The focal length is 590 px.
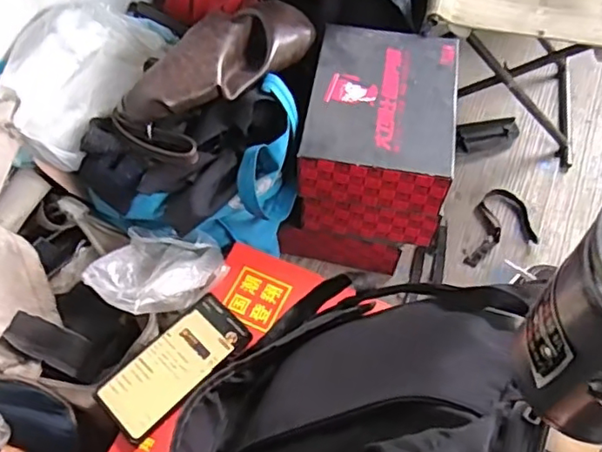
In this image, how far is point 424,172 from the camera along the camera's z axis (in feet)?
2.01

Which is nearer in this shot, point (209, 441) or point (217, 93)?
point (209, 441)

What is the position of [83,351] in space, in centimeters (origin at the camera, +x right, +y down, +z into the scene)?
(-24.1, 13.8, 65.5)

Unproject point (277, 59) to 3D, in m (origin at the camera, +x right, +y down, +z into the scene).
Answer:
(-0.026, -0.181, 0.644)

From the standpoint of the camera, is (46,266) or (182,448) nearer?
(182,448)

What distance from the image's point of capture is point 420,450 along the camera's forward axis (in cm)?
27.8

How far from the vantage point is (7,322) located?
61.6cm

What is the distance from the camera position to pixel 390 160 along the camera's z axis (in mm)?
620

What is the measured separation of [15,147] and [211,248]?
0.765ft

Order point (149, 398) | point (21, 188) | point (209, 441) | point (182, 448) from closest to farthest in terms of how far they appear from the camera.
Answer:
point (182, 448)
point (209, 441)
point (149, 398)
point (21, 188)

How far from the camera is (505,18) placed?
2.317ft

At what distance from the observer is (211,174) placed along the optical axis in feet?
2.07

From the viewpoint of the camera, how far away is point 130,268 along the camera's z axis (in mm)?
615

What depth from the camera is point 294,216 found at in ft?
2.35

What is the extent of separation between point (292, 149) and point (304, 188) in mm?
47

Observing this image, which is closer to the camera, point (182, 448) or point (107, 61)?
point (182, 448)

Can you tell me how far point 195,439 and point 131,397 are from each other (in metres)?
0.14

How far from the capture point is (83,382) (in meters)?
0.63

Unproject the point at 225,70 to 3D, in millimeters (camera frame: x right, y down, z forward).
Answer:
(-79, -164, 623)

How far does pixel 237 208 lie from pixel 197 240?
2.22 inches

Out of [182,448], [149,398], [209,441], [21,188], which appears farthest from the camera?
[21,188]

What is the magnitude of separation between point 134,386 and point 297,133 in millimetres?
309

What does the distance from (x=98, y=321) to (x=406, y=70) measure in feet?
1.48
